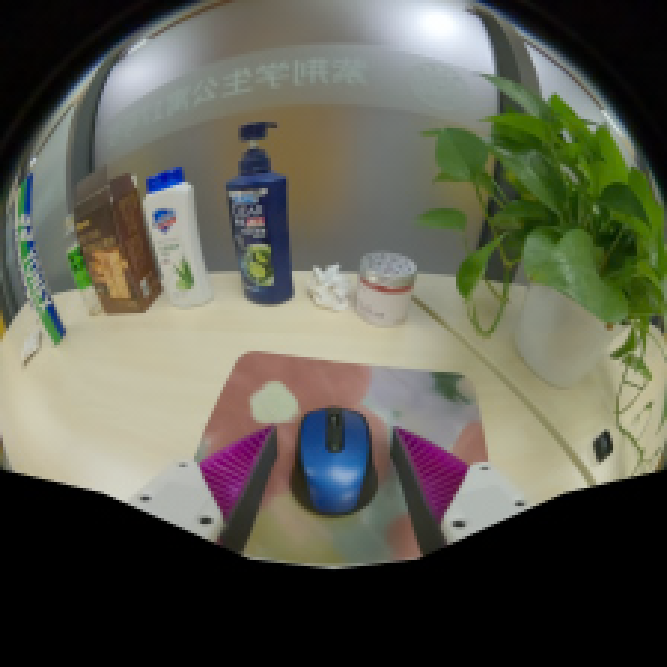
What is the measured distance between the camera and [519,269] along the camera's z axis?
461 millimetres

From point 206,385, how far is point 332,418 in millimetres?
142

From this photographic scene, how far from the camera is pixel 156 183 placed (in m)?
0.224

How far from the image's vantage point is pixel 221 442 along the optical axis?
197mm

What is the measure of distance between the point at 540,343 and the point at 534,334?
1.5 cm

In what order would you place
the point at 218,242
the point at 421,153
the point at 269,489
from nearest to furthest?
1. the point at 269,489
2. the point at 421,153
3. the point at 218,242

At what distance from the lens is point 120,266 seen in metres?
0.278

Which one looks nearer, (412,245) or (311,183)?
(311,183)

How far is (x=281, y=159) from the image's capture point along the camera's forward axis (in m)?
0.378

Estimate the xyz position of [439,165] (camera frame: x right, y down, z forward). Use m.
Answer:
(0.111, -0.176, 0.216)

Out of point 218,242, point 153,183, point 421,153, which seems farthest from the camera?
point 218,242

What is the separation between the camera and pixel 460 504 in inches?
2.74

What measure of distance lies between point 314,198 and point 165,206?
0.269 metres

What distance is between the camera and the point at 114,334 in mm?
297

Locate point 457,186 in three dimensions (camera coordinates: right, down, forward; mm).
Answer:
(233, -277, 394)

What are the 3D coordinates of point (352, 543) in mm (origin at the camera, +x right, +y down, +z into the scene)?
(13, 150, 139)

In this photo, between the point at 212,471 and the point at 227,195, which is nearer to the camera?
the point at 212,471

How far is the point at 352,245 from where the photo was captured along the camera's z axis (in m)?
0.493

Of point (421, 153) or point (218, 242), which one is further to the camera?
point (218, 242)

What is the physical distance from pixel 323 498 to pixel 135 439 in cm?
19.6

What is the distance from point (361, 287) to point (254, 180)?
177mm

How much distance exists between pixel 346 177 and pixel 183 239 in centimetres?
29.3

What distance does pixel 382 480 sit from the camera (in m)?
0.178
